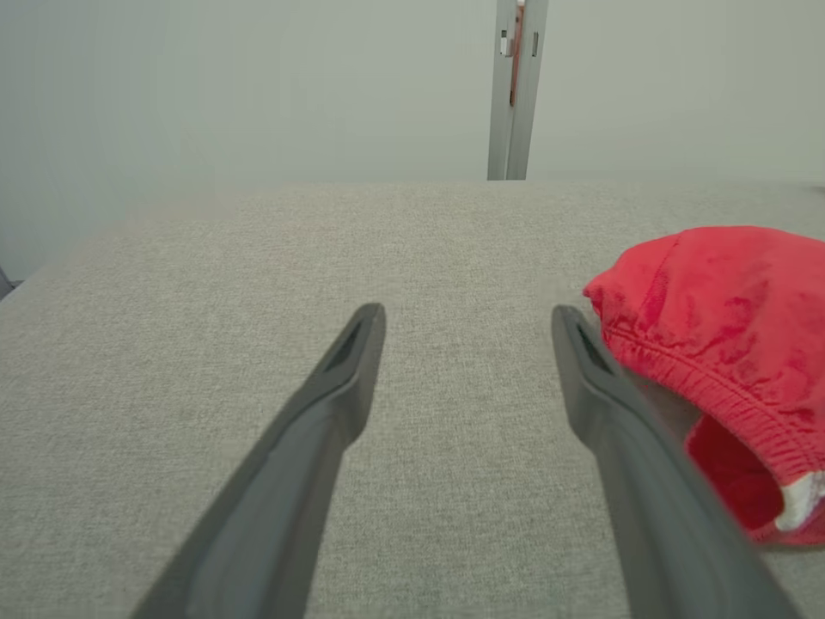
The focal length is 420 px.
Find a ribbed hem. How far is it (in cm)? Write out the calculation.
Location: (728, 405)
Edges: (624, 331), (807, 472)
Size in pixels = sqrt((807 - 624)**2 + (472 - 331)**2) = 231 px
Physical size ~ 9.2 cm
Depth = focal length * physical size / size in pixels = 420 * 9.2 / 231 = 16.7 cm
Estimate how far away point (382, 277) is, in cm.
29.7
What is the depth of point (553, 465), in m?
0.193
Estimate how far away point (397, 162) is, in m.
0.754
